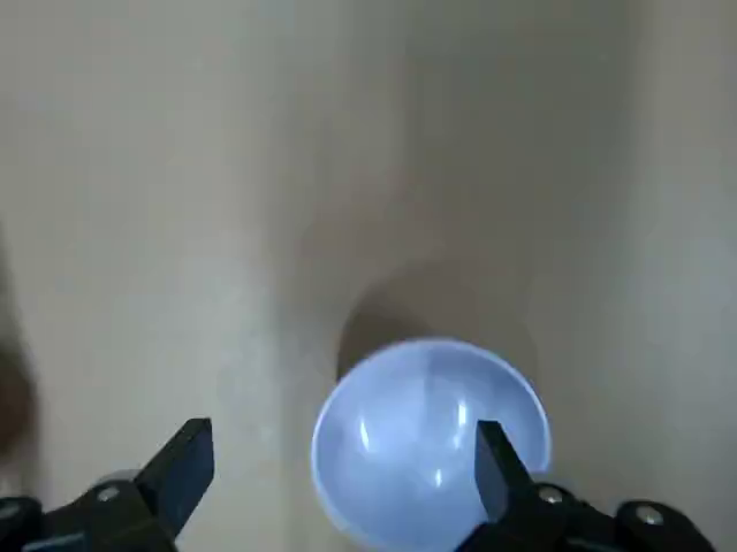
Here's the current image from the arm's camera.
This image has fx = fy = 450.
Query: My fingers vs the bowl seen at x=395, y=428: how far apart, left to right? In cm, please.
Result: 2.2 to the right
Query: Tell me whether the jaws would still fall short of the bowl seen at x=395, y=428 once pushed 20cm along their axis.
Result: no
